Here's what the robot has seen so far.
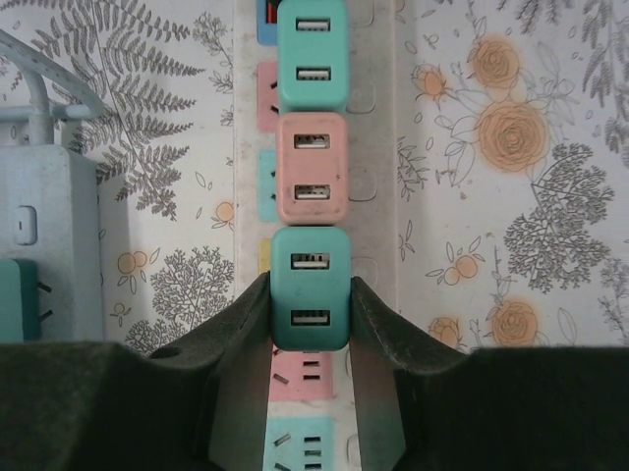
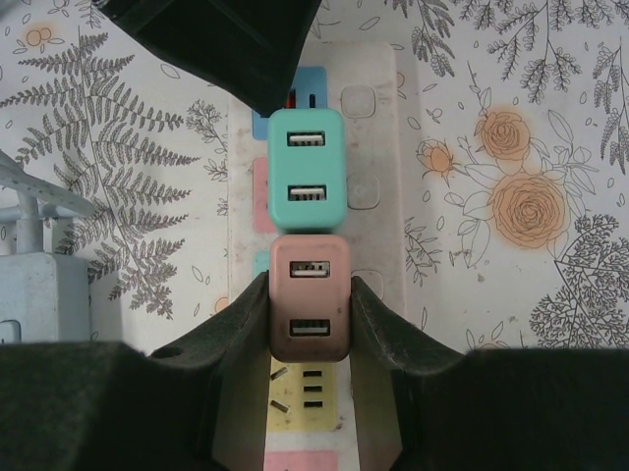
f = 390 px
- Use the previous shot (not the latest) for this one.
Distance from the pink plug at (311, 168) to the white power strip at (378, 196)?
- 58 millimeters
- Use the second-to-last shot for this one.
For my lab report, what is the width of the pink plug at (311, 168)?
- 24 millimeters
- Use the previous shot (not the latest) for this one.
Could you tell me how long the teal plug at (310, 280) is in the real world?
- 41 millimeters
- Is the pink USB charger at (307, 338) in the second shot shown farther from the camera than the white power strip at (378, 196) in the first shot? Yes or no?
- no
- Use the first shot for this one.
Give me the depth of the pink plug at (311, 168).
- 133 millimeters
